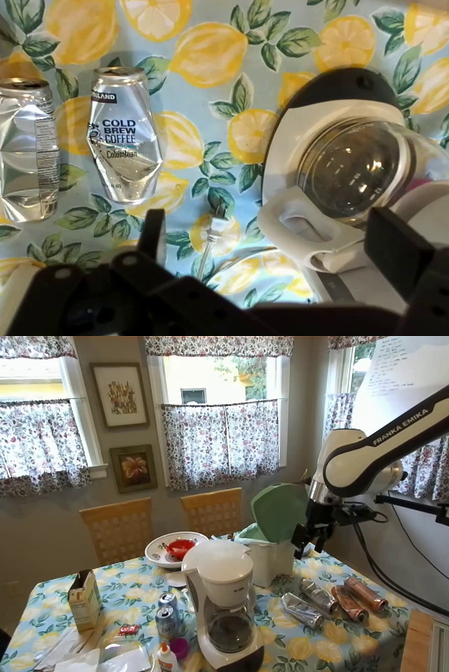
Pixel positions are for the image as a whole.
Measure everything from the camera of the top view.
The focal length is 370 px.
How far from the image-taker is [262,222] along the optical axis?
416mm

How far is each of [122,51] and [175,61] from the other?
59 millimetres

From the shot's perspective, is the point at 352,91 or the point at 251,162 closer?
the point at 352,91

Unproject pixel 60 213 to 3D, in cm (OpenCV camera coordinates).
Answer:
(-21.0, 5.9, 46.4)

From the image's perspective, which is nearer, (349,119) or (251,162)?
(349,119)

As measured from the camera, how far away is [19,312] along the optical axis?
0.088m

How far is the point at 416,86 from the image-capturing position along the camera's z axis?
515 mm

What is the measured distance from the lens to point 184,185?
49.0 cm

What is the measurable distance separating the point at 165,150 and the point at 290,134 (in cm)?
15.4

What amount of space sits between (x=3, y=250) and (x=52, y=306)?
45.5 centimetres

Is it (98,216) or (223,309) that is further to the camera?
(98,216)

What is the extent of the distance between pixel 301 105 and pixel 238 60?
0.310 ft

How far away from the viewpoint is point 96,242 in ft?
1.622

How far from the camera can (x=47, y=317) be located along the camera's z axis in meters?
0.086

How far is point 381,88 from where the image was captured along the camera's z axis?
466mm

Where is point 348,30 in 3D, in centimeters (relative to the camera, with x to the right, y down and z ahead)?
(14.6, -16.2, 45.8)

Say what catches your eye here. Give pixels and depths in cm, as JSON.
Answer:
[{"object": "coffee maker", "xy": [285, 152], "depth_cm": 45.9}]

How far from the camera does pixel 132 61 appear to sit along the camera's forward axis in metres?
0.409
